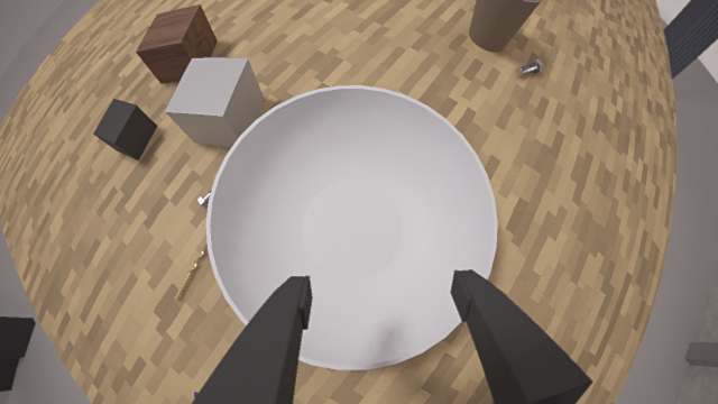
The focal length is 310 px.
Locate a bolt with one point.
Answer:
(204, 200)

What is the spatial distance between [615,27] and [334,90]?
0.55 m

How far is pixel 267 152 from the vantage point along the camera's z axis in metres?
0.22

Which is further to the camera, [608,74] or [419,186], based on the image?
[608,74]

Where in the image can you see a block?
(215, 100)

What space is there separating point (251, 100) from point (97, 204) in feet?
0.67

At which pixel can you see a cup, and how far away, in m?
(498, 21), 0.250 m

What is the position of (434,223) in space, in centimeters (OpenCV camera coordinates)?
(5.8, 1.7, 22.8)

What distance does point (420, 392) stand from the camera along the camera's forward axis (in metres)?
0.20

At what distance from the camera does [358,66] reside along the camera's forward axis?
0.28 meters

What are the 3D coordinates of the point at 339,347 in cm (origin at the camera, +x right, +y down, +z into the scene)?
(-1.3, 9.3, 18.1)

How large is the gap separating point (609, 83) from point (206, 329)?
55.0cm

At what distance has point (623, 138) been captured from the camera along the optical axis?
0.28m

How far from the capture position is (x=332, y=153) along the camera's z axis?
0.24 meters

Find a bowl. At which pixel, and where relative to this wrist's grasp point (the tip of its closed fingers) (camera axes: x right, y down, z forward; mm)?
(352, 221), offset (-14, -18, 118)

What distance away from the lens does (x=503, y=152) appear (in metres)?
0.26

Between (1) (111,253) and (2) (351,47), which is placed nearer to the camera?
(1) (111,253)

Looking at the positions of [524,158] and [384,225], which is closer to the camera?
[384,225]

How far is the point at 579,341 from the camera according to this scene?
212 mm

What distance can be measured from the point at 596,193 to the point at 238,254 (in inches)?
13.41

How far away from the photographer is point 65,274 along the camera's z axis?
0.21 meters
